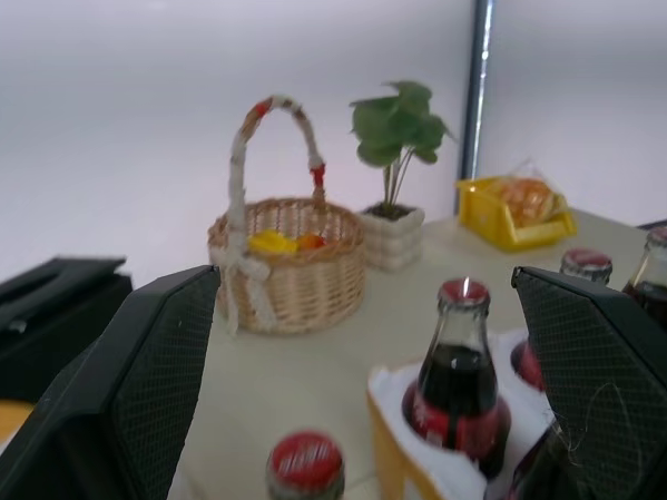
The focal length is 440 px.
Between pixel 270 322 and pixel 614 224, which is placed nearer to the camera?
pixel 270 322

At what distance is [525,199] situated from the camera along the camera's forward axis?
0.704m

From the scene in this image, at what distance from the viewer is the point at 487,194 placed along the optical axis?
715 millimetres

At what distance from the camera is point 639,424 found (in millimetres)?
64

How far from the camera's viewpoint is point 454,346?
248 mm

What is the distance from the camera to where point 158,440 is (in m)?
0.068

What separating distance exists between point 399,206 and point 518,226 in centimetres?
19.3

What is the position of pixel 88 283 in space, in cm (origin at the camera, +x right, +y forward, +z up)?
(-25.9, 45.7, -3.5)

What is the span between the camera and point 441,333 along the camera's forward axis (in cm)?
24.9

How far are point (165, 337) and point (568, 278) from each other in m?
0.079

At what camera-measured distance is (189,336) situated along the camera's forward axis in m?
0.082

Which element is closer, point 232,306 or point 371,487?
point 371,487

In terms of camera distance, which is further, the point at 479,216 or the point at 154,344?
the point at 479,216

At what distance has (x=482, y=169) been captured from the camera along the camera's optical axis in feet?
3.666

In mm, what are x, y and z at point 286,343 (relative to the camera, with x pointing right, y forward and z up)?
(-53, 492, -105)

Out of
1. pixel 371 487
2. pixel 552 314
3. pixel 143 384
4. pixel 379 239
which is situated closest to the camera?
pixel 143 384

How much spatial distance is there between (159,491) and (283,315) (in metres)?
0.424

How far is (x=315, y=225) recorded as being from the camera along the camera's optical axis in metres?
0.635

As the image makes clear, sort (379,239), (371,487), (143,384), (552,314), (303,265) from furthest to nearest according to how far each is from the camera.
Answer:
1. (379,239)
2. (303,265)
3. (371,487)
4. (552,314)
5. (143,384)

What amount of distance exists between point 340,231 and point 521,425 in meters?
0.373

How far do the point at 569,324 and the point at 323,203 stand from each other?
0.549 meters

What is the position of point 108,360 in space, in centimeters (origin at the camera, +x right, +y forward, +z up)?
(-3.2, 6.2, -1.6)

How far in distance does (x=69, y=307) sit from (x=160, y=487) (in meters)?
0.437
